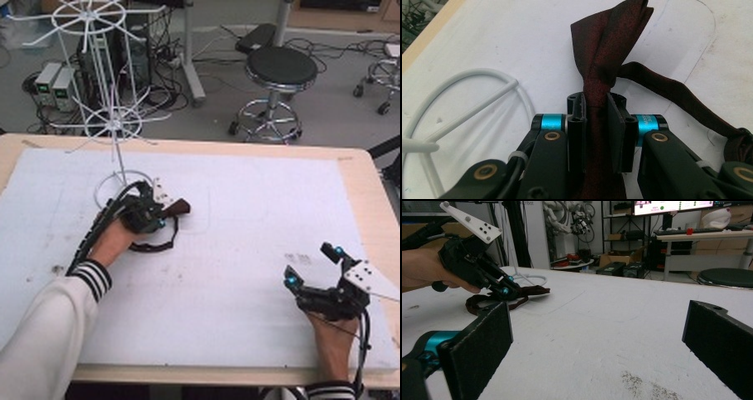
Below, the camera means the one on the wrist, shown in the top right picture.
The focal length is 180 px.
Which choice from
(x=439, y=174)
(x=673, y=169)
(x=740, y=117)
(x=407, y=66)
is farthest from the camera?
(x=407, y=66)

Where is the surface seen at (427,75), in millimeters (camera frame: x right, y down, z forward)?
(-158, -25, 187)

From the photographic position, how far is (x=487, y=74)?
16.0 centimetres

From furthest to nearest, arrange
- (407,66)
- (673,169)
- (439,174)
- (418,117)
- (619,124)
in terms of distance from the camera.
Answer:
1. (407,66)
2. (418,117)
3. (439,174)
4. (619,124)
5. (673,169)

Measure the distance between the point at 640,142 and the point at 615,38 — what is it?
0.05m

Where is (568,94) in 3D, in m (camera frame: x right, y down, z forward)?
(-0.007, -0.004, 0.132)

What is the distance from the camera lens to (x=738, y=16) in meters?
0.11

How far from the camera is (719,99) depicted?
103 millimetres

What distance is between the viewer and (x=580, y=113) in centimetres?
7.9

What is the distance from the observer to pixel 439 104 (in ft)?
0.56

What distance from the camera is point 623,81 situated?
0.381 ft

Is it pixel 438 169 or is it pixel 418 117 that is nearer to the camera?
pixel 438 169

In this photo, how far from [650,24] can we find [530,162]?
124 mm

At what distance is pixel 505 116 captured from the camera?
0.14 metres

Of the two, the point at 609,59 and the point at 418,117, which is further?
the point at 418,117

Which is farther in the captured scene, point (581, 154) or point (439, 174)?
point (439, 174)

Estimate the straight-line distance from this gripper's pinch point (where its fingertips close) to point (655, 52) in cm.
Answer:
5.9

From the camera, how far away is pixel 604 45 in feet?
0.30

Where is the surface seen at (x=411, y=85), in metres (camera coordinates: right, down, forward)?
(-0.177, -0.016, 0.190)

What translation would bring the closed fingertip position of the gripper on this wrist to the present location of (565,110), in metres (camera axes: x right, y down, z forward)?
(-0.018, 0.000, 0.015)

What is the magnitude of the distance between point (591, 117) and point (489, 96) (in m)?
0.10

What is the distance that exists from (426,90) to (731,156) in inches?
9.68

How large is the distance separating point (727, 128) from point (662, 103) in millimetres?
32

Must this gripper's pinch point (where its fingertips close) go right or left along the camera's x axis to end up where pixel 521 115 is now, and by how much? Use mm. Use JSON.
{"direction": "left", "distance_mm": 53}

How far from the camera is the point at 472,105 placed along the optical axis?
0.16 metres

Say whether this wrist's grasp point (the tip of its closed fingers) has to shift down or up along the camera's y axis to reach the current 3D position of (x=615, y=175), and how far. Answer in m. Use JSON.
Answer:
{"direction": "down", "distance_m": 0.028}

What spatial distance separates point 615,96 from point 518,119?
81mm
